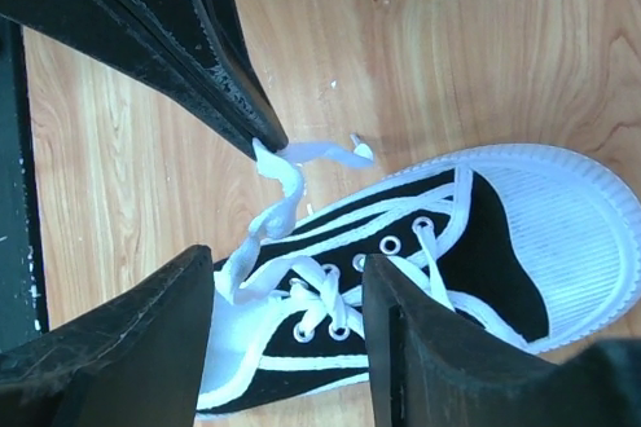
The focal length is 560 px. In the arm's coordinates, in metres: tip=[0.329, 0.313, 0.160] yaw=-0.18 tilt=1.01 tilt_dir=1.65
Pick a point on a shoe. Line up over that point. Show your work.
Shoe: at (505, 223)
Spot straight below the gripper: (406, 251)
Gap right in the image ≈ 0.049 m
Gap up in the image ≈ 0.013 m
Image right, in the arm's axes = (cos(yaw), sin(yaw)) = (cos(-0.18), sin(-0.18)) = (0.984, -0.179)
Image up, in the arm's axes = (-sin(yaw), cos(yaw)) = (0.179, 0.984)
Move = gap right · image right + gap up · image up = 0.049 · (0.984, -0.179) + 0.013 · (0.179, 0.984) = (0.051, 0.004) m
New position = tip + move = (0.329, 0.313) + (0.051, 0.004) = (0.380, 0.317) m
Length of the move = √(0.051² + 0.004²) = 0.051 m
Lined up before the move (within 0.02 m)? 0.051 ≥ 0.02, so no
